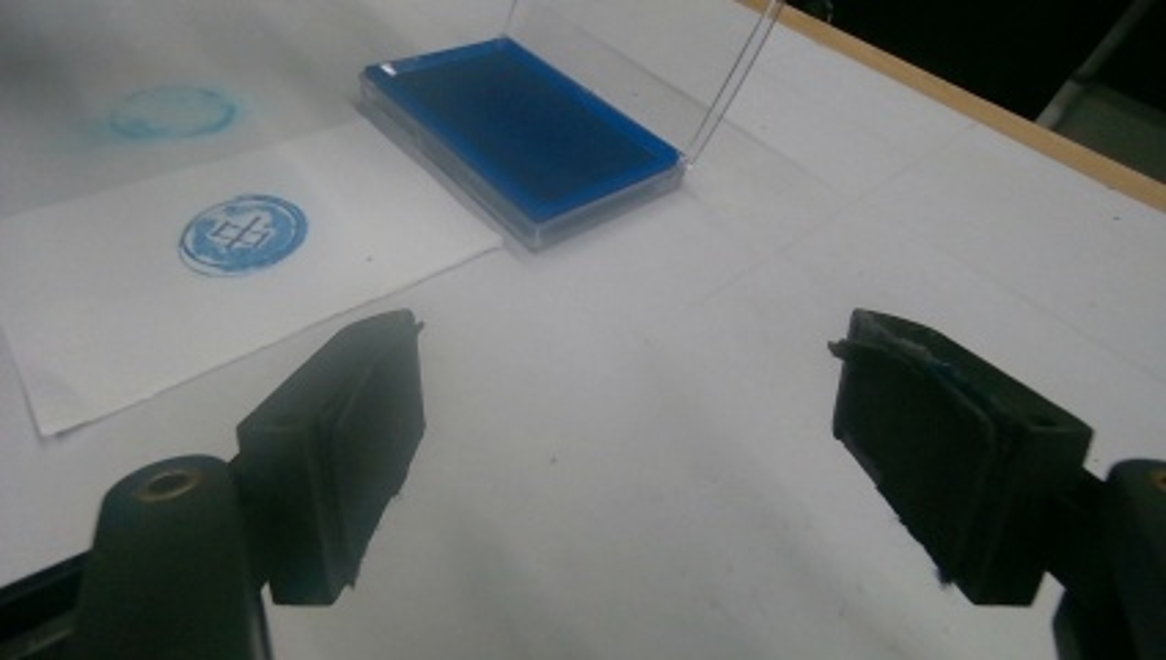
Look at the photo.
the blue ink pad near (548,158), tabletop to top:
0.6 in
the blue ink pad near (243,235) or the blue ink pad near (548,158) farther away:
the blue ink pad near (548,158)
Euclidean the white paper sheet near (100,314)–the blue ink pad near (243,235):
2.0 in
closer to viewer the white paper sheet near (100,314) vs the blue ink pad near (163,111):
the white paper sheet
